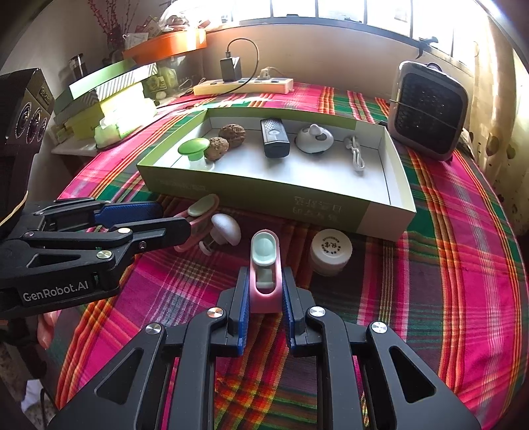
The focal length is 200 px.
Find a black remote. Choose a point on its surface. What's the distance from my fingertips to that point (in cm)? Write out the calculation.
Where the fingertips would meet: pixel (264, 278), depth ≈ 12.9 cm
Black remote: pixel (274, 137), depth ≈ 19.9 cm
Forward = object depth − fingertip depth = 19.9 − 12.9 = 7.0 cm
Right of the fingertips ≈ 1.1 cm
Down from the fingertips ≈ -12.4 cm
Straight-line distance = √(forward² + right² + down²) = √(7.0² + 1.1² + (-12.4)²) = 14.3 cm
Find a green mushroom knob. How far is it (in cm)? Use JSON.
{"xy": [194, 147], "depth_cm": 18.0}
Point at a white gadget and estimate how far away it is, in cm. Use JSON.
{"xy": [314, 138], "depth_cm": 20.5}
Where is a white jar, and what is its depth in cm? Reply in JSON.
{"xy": [331, 251], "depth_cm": 11.9}
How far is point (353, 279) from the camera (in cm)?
12.5
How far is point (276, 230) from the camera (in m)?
0.155
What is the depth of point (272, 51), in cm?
46.2
